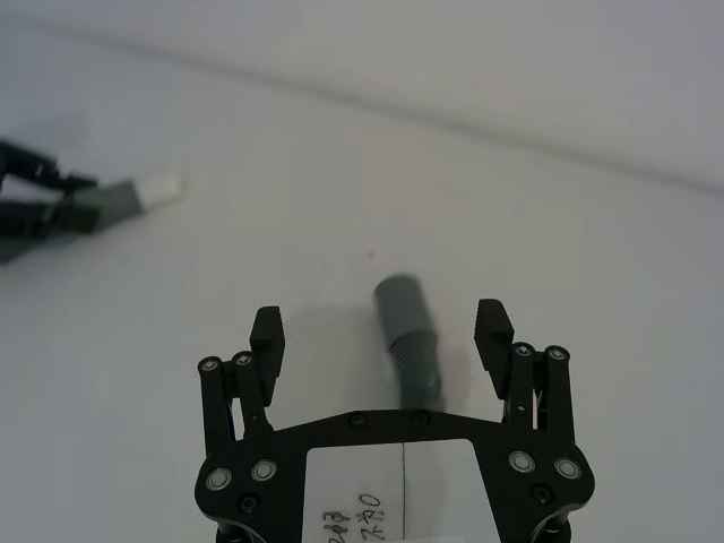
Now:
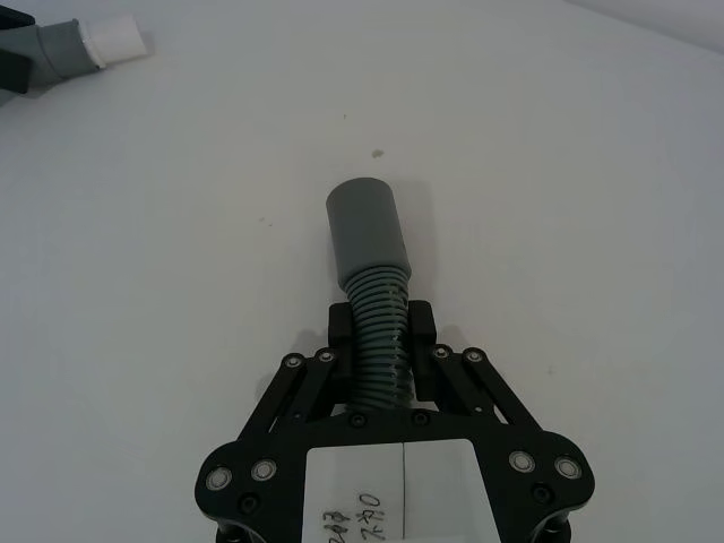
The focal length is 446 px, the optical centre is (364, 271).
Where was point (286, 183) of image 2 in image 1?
[305, 287]
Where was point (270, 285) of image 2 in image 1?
[304, 361]
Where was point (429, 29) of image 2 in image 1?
[392, 171]
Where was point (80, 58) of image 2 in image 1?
[131, 205]
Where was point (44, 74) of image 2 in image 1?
[105, 219]
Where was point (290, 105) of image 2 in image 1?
[299, 230]
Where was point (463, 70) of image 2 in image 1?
[421, 198]
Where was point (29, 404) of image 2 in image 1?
[120, 474]
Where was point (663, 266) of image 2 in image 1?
[578, 320]
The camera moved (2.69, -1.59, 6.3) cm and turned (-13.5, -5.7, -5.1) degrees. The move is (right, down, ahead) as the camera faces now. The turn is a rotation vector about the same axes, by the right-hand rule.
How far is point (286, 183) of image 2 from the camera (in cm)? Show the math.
Match in image 1: (305, 287)
Lens distortion: small
Without the rotation = (305, 287) rotated by (13.5, 5.7, 5.1) degrees = (353, 178)
Parallax in x = 353 − 286 = 67 px
Pixels from centre = 353 − 364 = -11 px
Depth = (focal length × move right − pixels from centre × move ahead) / parallax = (446 × 2.69 − (-11) × 6.3) / 67 = (1199.74 − (-69.3)) / 67 = 1269.04 / 67 = 18.9 cm
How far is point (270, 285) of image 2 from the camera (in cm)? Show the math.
Match in image 1: (304, 361)
Lens distortion: small
Without the rotation = (304, 361) rotated by (13.5, 5.7, 5.1) degrees = (347, 251)
Parallax in x = 347 − 270 = 77 px
Pixels from centre = 347 − 364 = -17 px
Depth = (focal length × move right − pixels from centre × move ahead) / parallax = (446 × 2.69 − (-17) × 6.3) / 77 = (1199.74 − (-107.1)) / 77 = 1306.84 / 77 = 17.0 cm
